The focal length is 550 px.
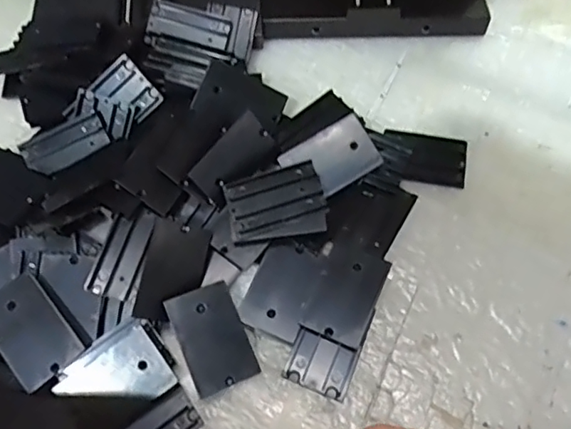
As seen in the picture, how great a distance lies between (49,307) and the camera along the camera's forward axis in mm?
295

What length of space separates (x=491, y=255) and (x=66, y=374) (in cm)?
25.0

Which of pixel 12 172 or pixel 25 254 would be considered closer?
pixel 25 254

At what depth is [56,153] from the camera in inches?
13.24

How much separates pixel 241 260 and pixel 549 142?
0.219 meters

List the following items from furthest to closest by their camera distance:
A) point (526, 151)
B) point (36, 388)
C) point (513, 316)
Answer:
point (526, 151)
point (513, 316)
point (36, 388)

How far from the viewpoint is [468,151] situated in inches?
14.17

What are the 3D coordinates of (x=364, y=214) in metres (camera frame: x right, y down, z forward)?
(0.049, 0.000, 0.340)

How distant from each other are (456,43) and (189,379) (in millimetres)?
297

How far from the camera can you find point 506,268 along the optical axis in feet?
1.068

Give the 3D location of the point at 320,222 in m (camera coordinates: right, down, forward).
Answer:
(0.020, 0.005, 0.314)

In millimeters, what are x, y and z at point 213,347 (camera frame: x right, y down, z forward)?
(-40, 74, 303)

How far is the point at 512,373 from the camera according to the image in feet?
0.985

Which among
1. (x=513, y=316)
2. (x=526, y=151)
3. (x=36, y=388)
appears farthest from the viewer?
(x=526, y=151)

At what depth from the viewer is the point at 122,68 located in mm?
338

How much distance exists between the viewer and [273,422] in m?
0.292

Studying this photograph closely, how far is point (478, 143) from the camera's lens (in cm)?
36.4

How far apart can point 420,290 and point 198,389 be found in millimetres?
138

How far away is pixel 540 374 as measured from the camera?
0.300 m

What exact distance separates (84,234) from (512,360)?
0.256 m

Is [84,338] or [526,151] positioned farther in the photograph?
[526,151]

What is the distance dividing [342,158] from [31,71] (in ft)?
0.723

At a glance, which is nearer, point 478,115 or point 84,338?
point 84,338
